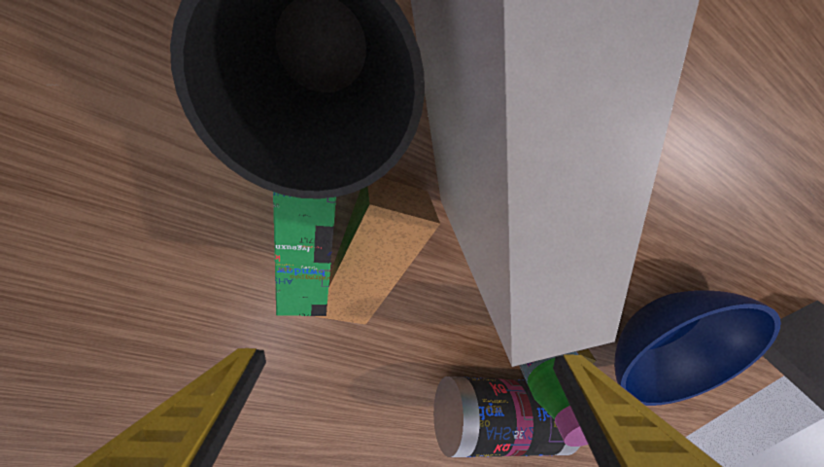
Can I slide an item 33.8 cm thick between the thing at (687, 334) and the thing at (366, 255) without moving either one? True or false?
False
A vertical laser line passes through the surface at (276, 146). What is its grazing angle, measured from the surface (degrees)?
7
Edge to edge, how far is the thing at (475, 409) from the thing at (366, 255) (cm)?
10.2
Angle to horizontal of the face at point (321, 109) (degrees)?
83
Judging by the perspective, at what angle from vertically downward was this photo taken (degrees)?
36
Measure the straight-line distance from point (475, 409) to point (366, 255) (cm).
18.0
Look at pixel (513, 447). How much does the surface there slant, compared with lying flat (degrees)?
12
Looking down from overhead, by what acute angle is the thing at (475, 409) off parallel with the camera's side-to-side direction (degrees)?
17
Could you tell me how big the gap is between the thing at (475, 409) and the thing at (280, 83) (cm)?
24.9
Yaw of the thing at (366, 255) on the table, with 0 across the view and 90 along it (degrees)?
68
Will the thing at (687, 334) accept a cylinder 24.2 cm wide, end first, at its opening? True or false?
False
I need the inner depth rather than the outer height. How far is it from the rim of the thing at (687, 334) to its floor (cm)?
4.2
